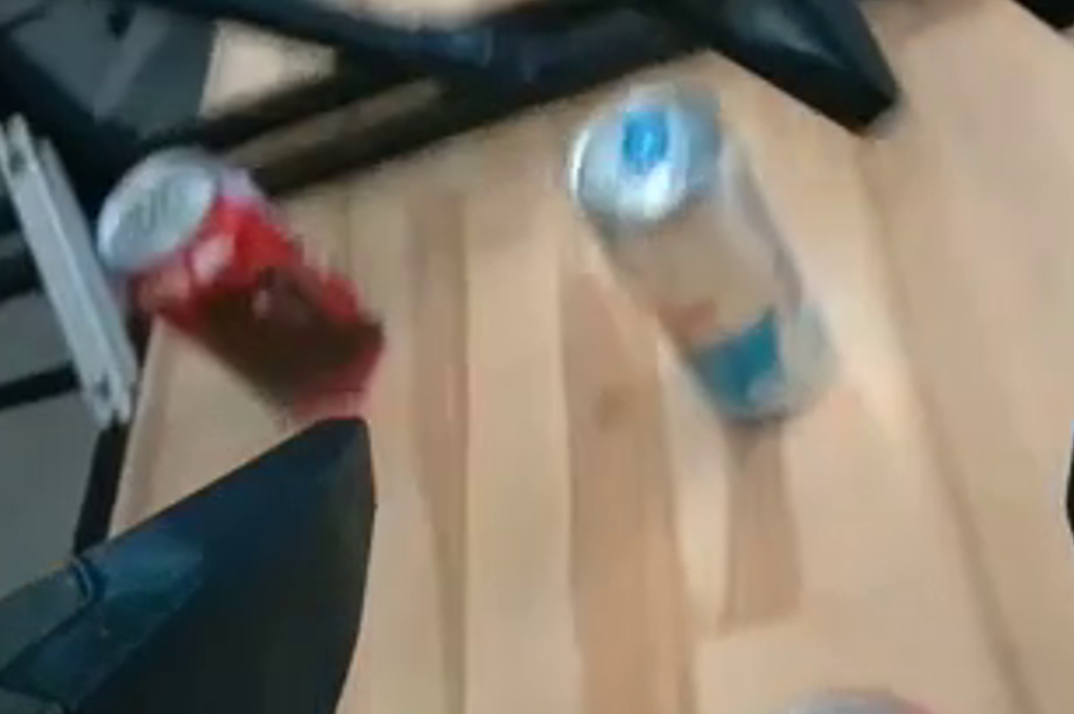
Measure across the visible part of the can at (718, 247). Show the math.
Physical span ~ 4.8 cm
Opposite edges: (637, 295), (770, 218)
Apparent span = sqrt((770 - 637)**2 + (295 - 218)**2) = 154 px
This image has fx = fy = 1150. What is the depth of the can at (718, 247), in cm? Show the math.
Depth = focal length * physical span / apparent span = 1150 * 4.8 / 154 = 35.8 cm
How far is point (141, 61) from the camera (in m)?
2.299
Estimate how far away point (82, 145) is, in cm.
56.4
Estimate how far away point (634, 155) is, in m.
0.341
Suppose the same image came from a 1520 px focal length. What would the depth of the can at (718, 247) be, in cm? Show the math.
Depth = focal length * physical span / apparent span = 1520 * 4.8 / 154 = 47.4 cm
